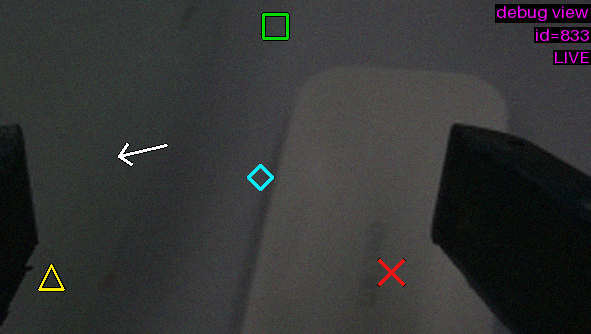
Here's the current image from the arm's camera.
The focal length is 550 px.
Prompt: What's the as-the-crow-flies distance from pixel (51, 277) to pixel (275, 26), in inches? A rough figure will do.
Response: Approximately 5in.

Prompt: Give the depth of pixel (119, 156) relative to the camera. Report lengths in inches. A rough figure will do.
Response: Roughly 7in.

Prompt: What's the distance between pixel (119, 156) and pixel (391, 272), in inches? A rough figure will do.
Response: Roughly 4in.

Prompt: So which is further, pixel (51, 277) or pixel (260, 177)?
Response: My answer is pixel (260, 177).

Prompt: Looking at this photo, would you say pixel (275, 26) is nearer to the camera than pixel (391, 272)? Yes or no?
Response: No.

